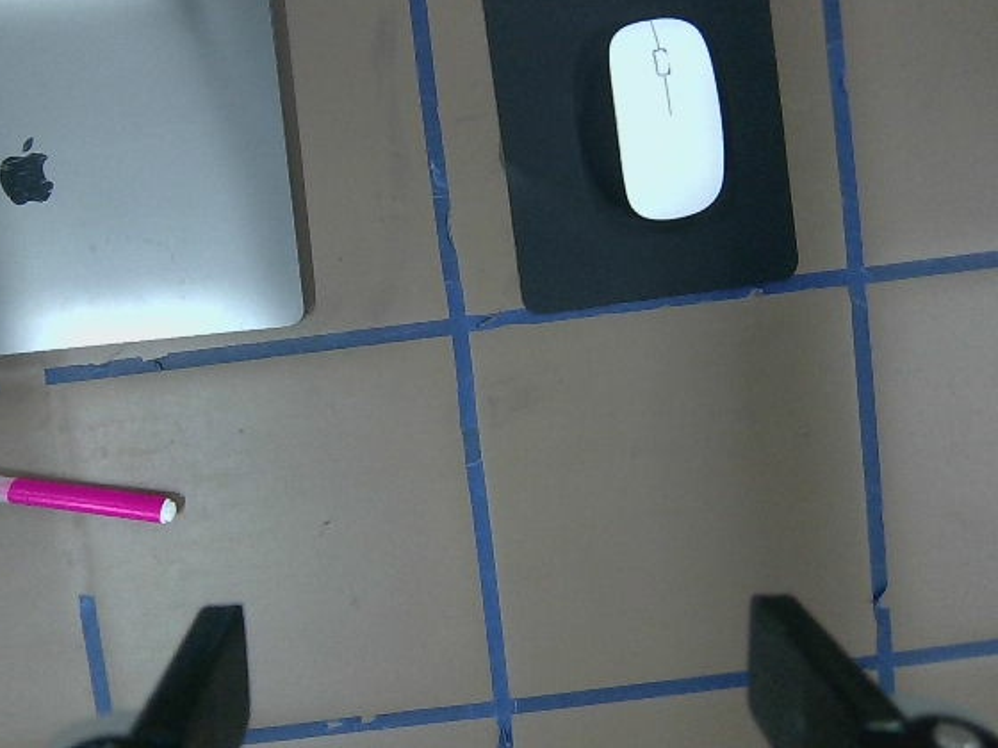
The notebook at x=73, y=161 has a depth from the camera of 49 centimetres.
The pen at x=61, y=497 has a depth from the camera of 50 centimetres.
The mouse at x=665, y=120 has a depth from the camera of 46 centimetres.
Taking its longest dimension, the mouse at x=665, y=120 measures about 11 centimetres.
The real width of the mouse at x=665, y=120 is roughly 6 centimetres.
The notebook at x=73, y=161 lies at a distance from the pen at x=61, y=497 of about 20 centimetres.
